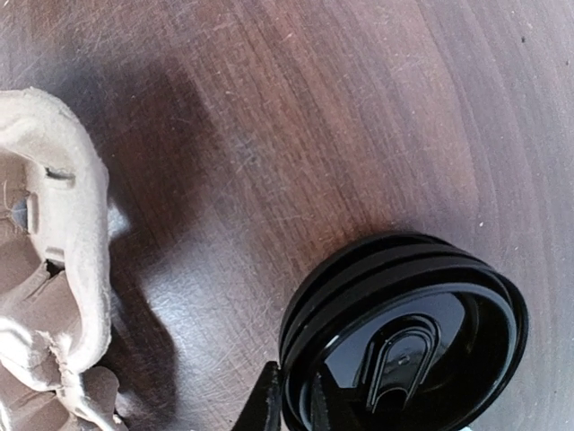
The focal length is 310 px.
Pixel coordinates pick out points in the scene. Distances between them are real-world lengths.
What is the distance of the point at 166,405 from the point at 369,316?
134 mm

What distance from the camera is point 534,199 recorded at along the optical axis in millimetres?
126

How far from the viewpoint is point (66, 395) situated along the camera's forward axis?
0.427ft

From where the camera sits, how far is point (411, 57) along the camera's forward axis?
0.113 m

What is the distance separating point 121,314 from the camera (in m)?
0.126

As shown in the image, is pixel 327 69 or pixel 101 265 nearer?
pixel 101 265

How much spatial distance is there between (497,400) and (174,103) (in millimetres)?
257

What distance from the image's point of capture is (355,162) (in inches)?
4.71

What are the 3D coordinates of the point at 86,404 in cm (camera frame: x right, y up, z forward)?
(-8.3, -7.7, 8.7)

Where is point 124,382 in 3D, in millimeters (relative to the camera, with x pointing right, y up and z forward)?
(-92, -93, 133)

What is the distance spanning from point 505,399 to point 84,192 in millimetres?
260

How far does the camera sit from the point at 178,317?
0.417ft

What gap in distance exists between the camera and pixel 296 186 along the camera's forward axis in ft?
0.394

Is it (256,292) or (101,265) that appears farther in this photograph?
(256,292)

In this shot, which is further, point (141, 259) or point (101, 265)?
point (141, 259)

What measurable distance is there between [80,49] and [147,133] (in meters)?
0.060

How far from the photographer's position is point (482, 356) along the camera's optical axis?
0.286 feet

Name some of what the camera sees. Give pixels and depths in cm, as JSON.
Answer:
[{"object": "lids", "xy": [395, 287], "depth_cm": 7.6}, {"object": "top lid", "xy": [408, 356], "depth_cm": 9.0}]
